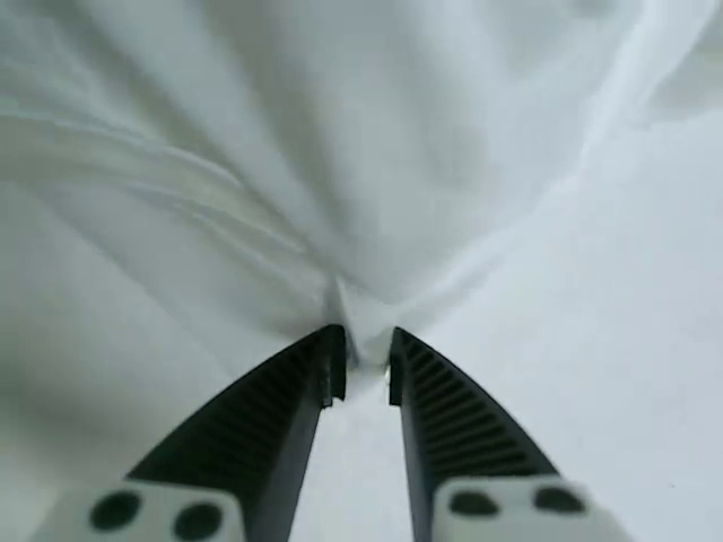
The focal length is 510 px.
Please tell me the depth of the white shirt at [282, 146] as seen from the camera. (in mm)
Approximately 115 mm.

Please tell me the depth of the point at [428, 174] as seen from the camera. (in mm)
Approximately 118 mm.

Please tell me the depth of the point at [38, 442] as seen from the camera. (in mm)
Approximately 157 mm.

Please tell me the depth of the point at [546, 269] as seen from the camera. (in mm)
Approximately 128 mm.

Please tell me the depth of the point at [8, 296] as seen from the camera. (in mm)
Approximately 136 mm.

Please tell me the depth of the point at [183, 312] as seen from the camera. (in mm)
Approximately 137 mm.

